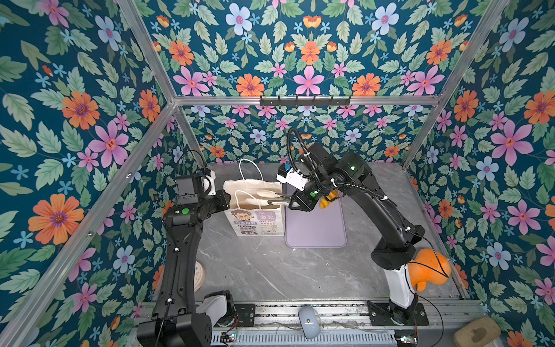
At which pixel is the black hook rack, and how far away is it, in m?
(263, 101), 0.932 m
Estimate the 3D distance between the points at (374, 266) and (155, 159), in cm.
100.0
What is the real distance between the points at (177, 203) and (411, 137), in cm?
113.5
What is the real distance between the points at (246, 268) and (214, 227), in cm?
25.2
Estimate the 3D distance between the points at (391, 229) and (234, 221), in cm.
57.8
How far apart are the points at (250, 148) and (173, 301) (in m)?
0.893
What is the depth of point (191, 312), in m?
0.417
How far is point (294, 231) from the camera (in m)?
0.965
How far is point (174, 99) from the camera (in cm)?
94.3
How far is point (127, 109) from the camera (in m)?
0.722
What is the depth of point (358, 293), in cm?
80.7
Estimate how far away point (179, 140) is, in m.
1.047
